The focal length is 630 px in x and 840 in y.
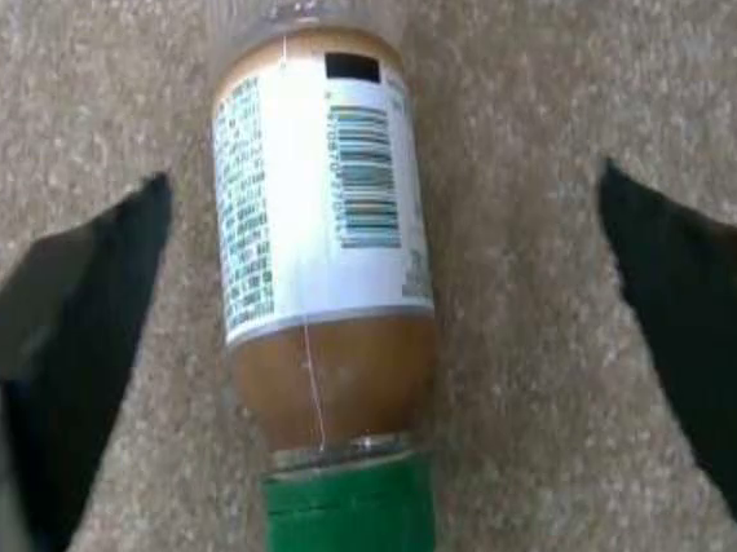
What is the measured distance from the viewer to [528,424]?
186mm

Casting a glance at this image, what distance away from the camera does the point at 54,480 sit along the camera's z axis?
0.084 m

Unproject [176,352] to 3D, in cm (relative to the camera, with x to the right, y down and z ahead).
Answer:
(-5.5, 1.6, 18.1)

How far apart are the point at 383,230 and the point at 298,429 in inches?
1.48

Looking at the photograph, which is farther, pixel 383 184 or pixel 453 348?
pixel 453 348

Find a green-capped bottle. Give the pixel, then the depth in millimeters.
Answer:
[316, 238], 136 millimeters

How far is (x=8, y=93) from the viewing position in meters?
0.190

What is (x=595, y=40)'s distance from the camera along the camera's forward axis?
8.11 inches

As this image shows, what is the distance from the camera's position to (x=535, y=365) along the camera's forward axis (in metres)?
0.189

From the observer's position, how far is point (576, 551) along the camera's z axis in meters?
0.181

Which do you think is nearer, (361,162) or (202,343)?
(361,162)

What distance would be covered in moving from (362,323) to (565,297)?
8.2cm

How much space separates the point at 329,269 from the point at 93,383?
5.3 cm

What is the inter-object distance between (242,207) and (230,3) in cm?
4.1

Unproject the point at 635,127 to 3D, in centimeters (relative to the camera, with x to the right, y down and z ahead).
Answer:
(8.5, -3.6, 20.2)

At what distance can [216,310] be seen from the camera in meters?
0.184

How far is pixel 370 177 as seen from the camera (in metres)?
0.141
